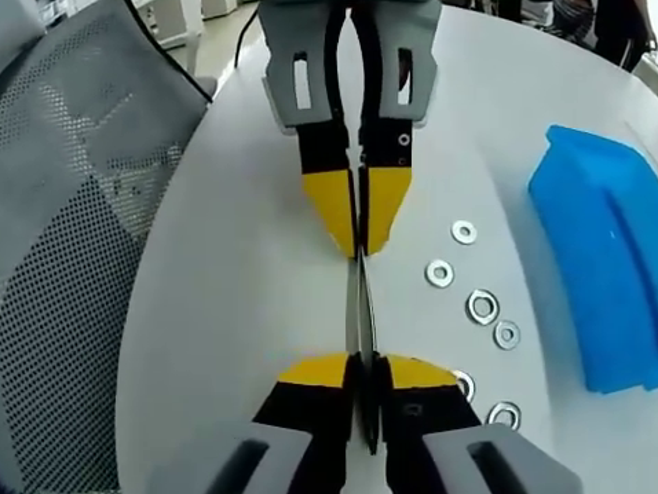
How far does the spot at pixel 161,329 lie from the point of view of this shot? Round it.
5 inches
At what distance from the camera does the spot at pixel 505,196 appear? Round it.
7 inches
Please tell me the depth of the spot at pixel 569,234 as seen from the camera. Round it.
5 inches
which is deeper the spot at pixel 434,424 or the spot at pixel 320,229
the spot at pixel 320,229
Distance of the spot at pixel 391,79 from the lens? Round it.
4 inches
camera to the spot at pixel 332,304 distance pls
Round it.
6 inches
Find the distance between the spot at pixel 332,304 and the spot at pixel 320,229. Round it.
2 inches
